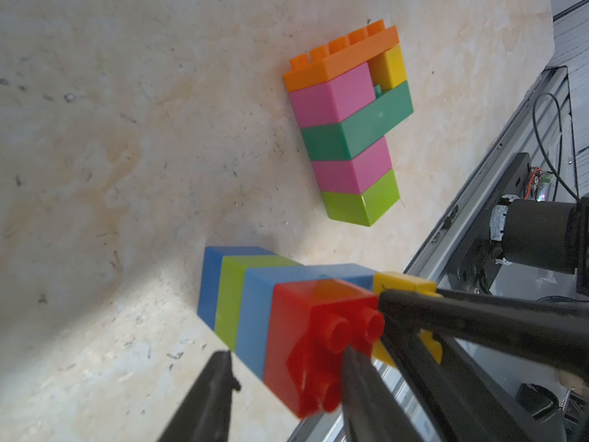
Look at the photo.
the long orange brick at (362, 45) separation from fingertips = 13.3 cm
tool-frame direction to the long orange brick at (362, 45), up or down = up
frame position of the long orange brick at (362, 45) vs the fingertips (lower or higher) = higher
